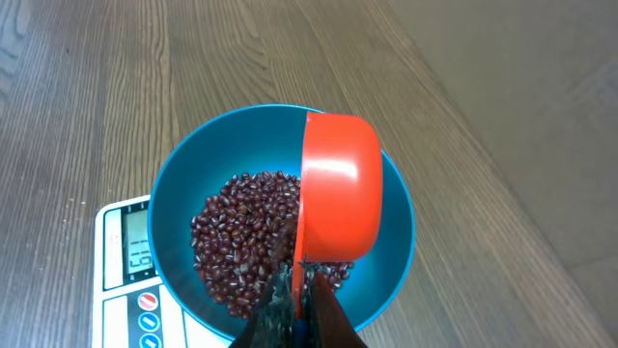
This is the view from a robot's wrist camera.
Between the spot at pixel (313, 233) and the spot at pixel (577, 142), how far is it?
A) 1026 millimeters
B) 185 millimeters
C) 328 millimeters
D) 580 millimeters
C
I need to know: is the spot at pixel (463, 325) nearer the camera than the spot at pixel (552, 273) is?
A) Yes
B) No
A
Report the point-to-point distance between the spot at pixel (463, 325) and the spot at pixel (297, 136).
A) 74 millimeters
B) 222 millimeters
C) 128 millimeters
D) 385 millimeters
B
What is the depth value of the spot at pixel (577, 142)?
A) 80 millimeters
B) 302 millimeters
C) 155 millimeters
B
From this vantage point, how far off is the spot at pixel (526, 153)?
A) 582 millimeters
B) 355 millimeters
B
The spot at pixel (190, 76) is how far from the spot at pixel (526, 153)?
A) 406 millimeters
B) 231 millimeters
A
